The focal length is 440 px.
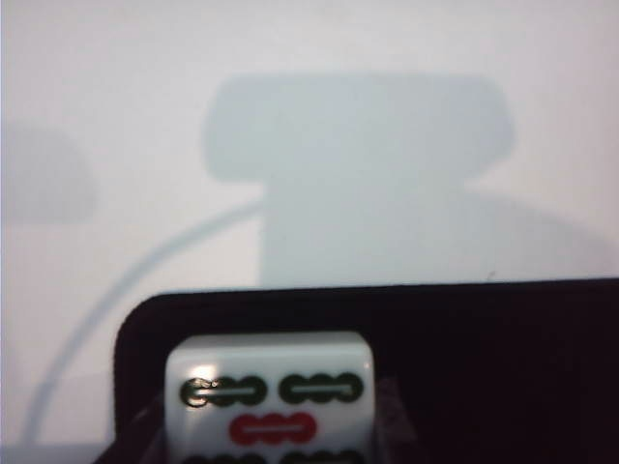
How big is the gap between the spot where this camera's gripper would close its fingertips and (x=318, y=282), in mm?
35

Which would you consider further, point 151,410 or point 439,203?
point 439,203

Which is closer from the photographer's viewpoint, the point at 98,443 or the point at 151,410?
the point at 151,410

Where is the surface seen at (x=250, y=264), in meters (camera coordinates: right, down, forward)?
(-0.018, 0.008, 0.117)

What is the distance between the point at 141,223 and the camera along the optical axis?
11.6 cm

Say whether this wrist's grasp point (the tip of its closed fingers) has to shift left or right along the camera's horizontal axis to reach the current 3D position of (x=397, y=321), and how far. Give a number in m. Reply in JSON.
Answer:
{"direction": "right", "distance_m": 0.031}

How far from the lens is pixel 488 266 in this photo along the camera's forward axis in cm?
12.1

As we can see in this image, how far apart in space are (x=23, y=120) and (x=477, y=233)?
0.125m

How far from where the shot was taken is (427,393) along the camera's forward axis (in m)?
0.116

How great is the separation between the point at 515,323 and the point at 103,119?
0.402 feet

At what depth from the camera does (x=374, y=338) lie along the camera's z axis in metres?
0.116

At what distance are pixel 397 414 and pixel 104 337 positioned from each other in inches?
3.00

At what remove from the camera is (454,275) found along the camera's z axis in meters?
0.120

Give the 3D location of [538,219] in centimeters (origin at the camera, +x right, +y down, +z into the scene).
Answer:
(6.1, -0.4, 12.3)

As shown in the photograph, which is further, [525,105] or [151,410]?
[525,105]

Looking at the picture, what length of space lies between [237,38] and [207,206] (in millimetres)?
47

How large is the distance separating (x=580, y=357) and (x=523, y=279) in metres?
0.025

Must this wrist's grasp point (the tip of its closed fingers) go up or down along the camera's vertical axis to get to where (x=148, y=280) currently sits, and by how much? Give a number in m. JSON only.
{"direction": "up", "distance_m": 0.025}

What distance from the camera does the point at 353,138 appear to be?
0.121 meters

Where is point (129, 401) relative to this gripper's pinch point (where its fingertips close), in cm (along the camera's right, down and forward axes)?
(-3.8, 0.5, 1.7)

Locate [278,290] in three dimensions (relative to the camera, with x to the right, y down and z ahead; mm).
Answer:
(-10, 15, 116)

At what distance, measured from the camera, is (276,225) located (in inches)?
4.66

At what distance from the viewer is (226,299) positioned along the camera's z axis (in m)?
0.114

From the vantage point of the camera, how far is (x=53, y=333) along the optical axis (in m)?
0.113

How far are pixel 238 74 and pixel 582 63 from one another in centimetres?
9.8
